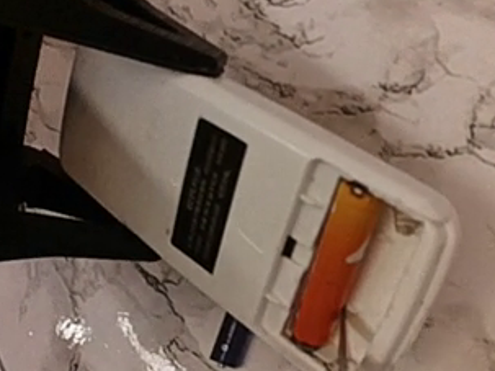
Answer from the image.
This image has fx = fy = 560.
### To get the dark blue battery seen at (224, 347) sliding toward the orange battery seen at (352, 219), which side of it do I hit, right or left, camera view?
A: right B: left
B: left

### In the camera view, does sliding the dark blue battery seen at (224, 347) away from the orange battery seen at (352, 219) mean moving it right or left?
A: right B: left
B: left

### If detections are sorted by top-left-origin y in ascending order, which comes first, the dark blue battery seen at (224, 347) or the orange battery seen at (352, 219)?
A: the dark blue battery B: the orange battery
B: the orange battery

### Is `depth(the dark blue battery seen at (224, 347)) - depth(the orange battery seen at (352, 219))` negative or positive?
A: negative B: positive
B: positive

